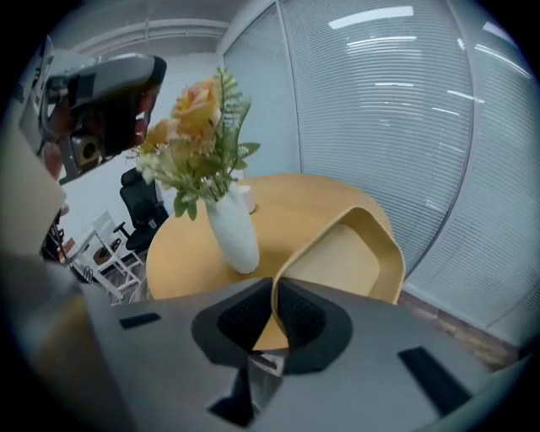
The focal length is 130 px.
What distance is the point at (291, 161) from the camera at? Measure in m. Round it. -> 1.05 m
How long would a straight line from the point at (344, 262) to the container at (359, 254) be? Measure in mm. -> 27 mm
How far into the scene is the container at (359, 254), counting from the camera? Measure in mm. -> 145 mm
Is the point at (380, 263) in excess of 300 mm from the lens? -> No
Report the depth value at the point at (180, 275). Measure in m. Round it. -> 0.25 m
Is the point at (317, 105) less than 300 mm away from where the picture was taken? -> No
